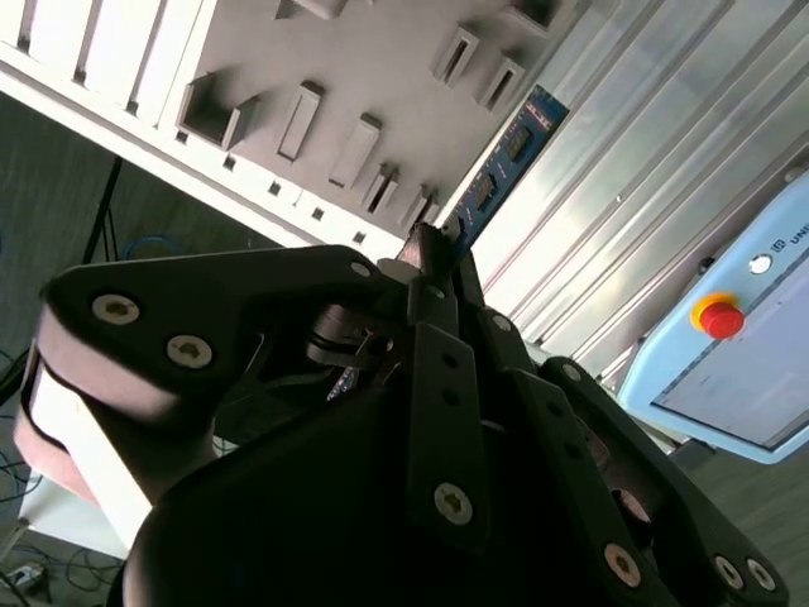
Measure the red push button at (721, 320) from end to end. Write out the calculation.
Actual span ≈ 2.8 cm
Opposite edges: (721, 302), (721, 338)
Span in pixels = 338 - 302 = 36 px
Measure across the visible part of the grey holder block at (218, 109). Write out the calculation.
Actual span ≈ 4.6 cm
Opposite edges: (184, 94), (249, 124)
Span in pixels = sqrt((249 - 184)^2 + (124 - 94)^2) = 72 px
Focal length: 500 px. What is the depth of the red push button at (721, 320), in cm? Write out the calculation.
Depth = focal length * actual span / span in pixels = 500 * 2.8 / 36 = 38.9 cm
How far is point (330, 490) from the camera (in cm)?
6.8
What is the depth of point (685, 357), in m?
0.430
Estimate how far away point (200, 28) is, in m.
0.344
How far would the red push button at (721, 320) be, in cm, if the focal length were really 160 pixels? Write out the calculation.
Depth = focal length * actual span / span in pixels = 160 * 2.8 / 36 = 12.4 cm
